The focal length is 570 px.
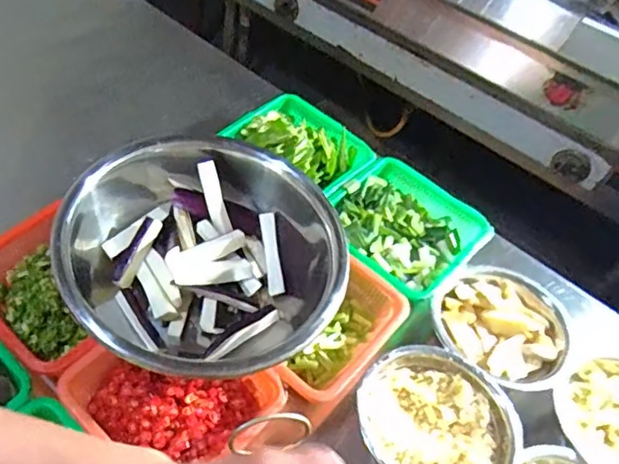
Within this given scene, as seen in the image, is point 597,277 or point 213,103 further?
point 597,277

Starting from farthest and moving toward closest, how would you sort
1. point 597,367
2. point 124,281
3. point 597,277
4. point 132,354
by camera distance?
point 597,277
point 597,367
point 124,281
point 132,354

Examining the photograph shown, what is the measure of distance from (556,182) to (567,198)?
0.162 ft

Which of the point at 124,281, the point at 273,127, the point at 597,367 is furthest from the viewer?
the point at 273,127

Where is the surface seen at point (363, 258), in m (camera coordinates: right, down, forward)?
(0.056, 0.032, 0.686)

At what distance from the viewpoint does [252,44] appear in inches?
73.97

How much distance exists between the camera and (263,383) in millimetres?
592

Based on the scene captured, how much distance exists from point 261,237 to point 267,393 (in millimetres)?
169

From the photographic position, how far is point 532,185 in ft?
5.10

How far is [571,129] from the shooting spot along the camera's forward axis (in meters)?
1.41

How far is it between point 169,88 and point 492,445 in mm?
709

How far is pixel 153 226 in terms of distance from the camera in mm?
589

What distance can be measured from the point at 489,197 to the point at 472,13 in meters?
0.47

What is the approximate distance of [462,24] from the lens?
145.2 centimetres

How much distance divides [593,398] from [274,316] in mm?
357

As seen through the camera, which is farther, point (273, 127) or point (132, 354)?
point (273, 127)

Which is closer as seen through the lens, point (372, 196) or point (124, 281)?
point (124, 281)

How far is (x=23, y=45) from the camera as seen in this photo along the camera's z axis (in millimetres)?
958

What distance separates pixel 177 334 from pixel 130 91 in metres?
0.53

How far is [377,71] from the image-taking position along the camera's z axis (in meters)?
1.66

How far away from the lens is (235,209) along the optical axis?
2.102ft

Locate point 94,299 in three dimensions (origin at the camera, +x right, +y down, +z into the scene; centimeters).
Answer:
(-23.4, 7.3, 57.6)

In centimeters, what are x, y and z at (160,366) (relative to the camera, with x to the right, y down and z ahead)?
(-12.2, 11.0, 43.9)
